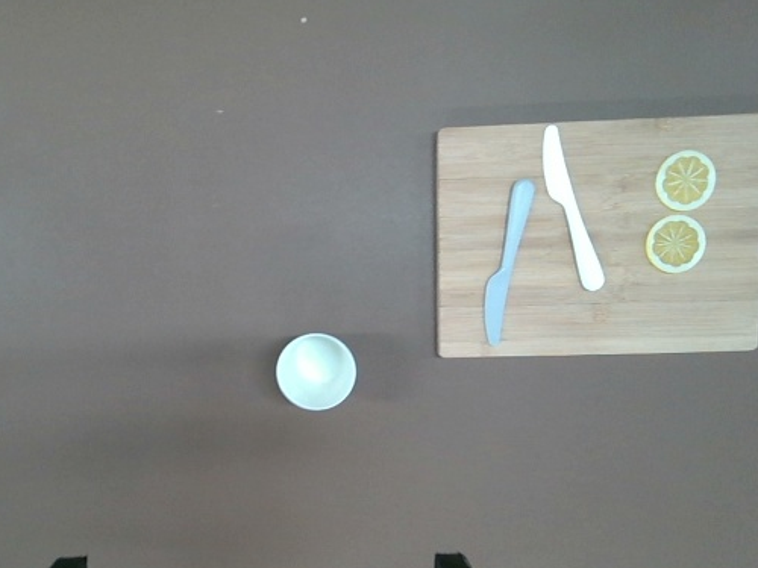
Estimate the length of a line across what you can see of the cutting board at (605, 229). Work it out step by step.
Real size ≈ 23.8 cm
Opposite edges: (603, 122), (608, 354)
Apparent size = sqrt((608 - 603)^2 + (354 - 122)^2) = 232 px
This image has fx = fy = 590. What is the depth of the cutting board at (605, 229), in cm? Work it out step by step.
Depth = focal length * real size / apparent size = 590 * 23.8 / 232 = 60.5 cm
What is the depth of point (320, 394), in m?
0.610
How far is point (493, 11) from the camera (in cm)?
59.2
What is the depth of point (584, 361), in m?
0.633
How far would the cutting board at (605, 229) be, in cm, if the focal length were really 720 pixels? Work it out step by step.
Depth = focal length * real size / apparent size = 720 * 23.8 / 232 = 73.9 cm
